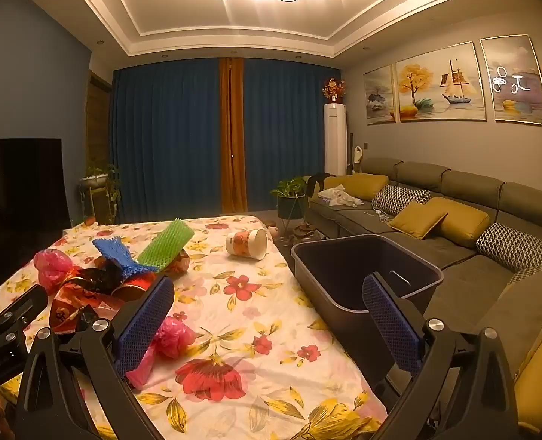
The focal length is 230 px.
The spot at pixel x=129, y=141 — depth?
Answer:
2689 mm
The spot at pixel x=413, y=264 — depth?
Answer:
376 mm
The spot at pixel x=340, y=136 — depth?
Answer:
3174 mm
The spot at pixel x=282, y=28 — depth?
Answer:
2286 mm
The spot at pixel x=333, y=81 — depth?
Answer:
3016 mm
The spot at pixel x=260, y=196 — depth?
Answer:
3396 mm
